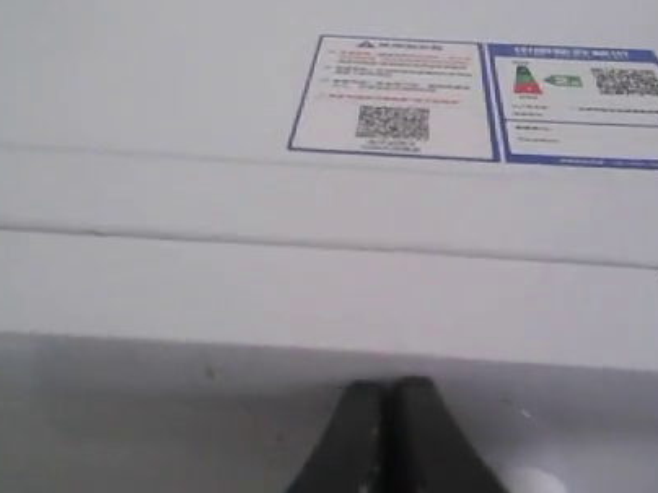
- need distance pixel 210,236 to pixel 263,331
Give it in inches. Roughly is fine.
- roughly 1 inch
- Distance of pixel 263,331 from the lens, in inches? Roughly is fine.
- roughly 5 inches
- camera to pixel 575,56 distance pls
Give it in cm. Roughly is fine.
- roughly 20 centimeters
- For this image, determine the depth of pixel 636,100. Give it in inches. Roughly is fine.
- roughly 7 inches
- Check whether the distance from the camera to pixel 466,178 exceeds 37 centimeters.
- no
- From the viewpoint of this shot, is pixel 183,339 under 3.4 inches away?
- no
